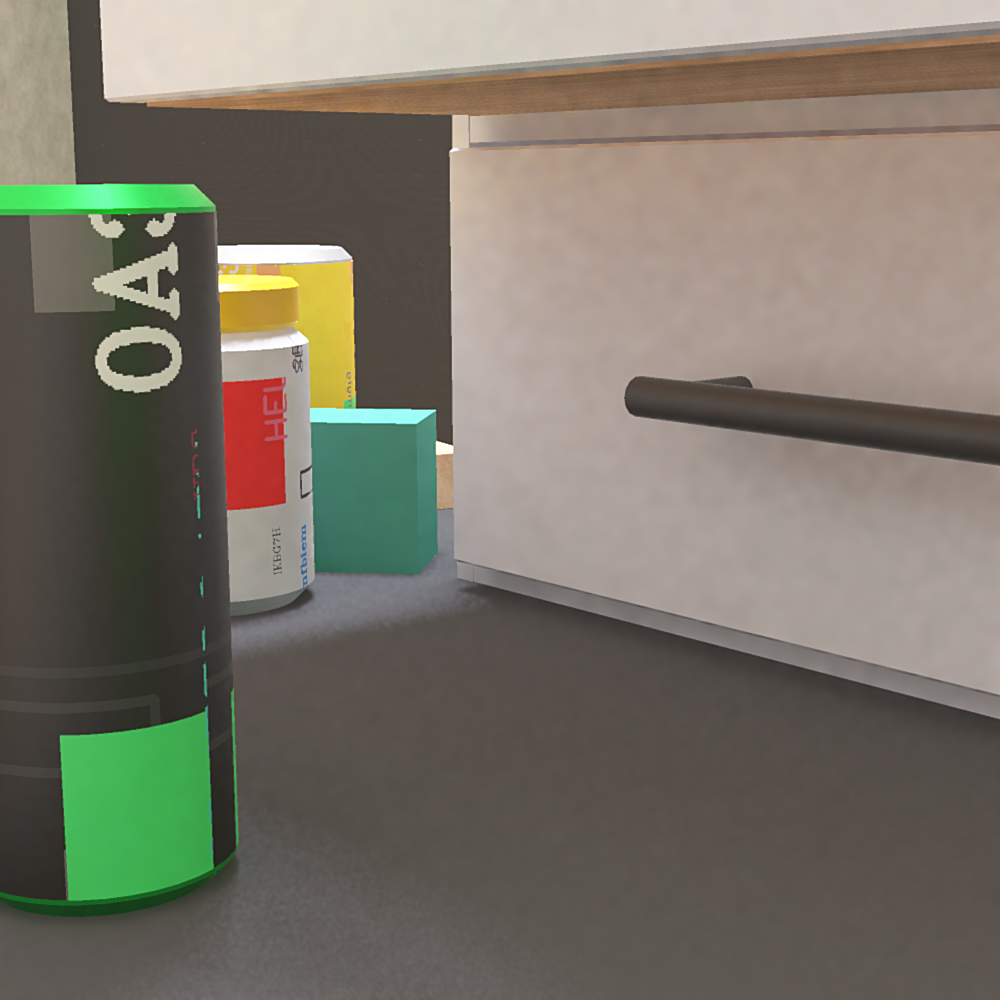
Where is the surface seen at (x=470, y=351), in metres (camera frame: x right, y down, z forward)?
(-0.010, -0.048, 0.560)

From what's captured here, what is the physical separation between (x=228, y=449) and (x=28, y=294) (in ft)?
0.77

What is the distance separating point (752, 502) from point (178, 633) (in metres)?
0.20

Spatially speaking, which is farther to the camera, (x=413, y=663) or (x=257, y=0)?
(x=413, y=663)

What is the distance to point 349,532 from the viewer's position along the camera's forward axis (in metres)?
0.60

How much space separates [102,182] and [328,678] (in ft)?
14.19

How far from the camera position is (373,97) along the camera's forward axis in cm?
44.1

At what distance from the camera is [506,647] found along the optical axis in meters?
0.51

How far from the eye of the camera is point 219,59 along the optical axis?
0.43 metres

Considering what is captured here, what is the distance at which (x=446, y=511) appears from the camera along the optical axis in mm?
720

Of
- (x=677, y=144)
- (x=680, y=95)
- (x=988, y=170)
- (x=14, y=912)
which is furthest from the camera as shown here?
(x=677, y=144)

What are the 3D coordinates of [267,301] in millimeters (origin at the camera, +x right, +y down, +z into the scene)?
(-72, -61, 534)

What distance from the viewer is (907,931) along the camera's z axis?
0.31 m

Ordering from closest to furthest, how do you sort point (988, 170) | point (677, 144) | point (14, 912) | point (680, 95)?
point (14, 912) → point (988, 170) → point (680, 95) → point (677, 144)

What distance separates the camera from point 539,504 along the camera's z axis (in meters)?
0.54

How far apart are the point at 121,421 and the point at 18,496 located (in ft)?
0.07

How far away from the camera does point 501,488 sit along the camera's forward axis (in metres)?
0.56

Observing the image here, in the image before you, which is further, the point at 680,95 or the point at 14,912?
the point at 680,95

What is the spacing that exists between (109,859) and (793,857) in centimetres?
13.4

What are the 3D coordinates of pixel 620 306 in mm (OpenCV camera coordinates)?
(35, -57, 505)

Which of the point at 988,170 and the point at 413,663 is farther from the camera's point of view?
the point at 413,663

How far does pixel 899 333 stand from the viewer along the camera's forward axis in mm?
432

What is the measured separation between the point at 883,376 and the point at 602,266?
105mm
